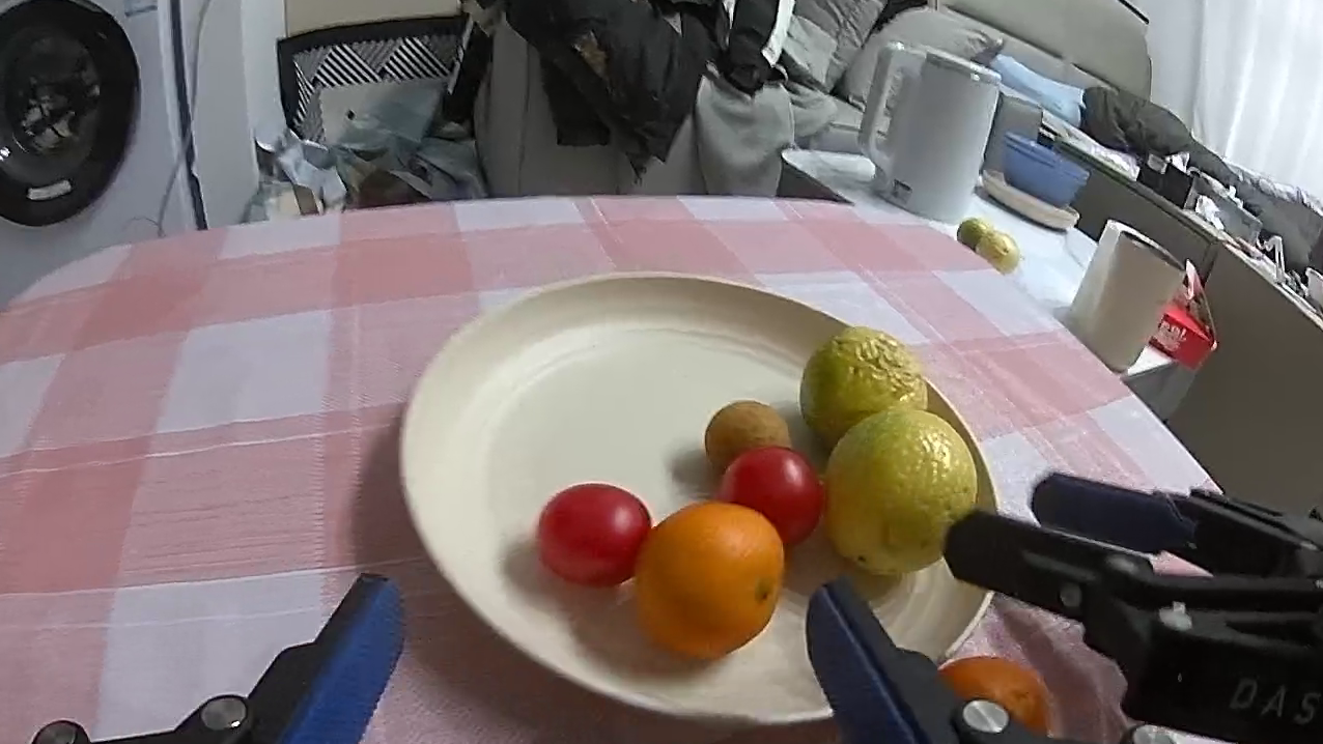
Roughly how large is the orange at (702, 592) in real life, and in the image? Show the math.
Real size ≈ 4.7 cm
Opposite edges: (681, 653), (735, 504)
Apparent size = √((735 − 681)² + (653 − 504)²) = 158 px
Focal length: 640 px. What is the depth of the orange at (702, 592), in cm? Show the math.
Distance from the camera = focal length × real size ÷ apparent size = 640 × 4.7 ÷ 158 = 19.0 cm
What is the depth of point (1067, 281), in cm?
81.7
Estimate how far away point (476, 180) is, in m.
1.612
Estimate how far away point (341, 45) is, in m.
1.753
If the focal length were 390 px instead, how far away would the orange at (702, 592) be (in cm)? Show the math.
Distance from the camera = focal length × real size ÷ apparent size = 390 × 4.7 ÷ 158 = 11.6 cm
